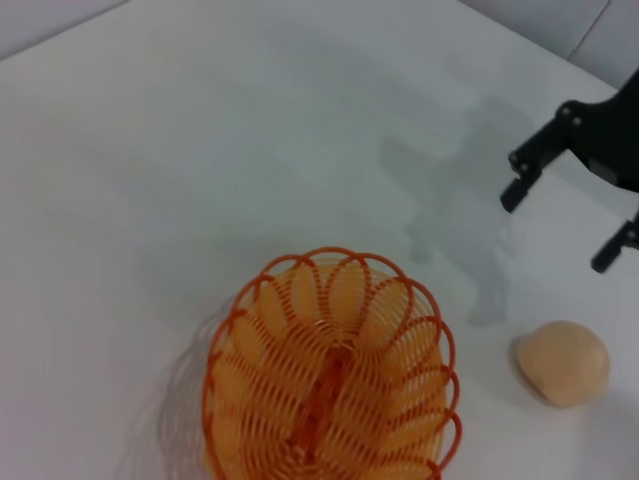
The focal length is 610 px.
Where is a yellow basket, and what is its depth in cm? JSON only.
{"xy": [329, 380], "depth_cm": 34.7}
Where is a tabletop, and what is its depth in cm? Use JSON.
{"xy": [201, 120], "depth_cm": 48.6}
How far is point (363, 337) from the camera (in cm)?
37.2
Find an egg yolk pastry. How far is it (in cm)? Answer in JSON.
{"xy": [564, 363], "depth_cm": 39.3}
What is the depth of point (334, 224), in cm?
45.9
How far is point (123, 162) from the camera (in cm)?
43.0
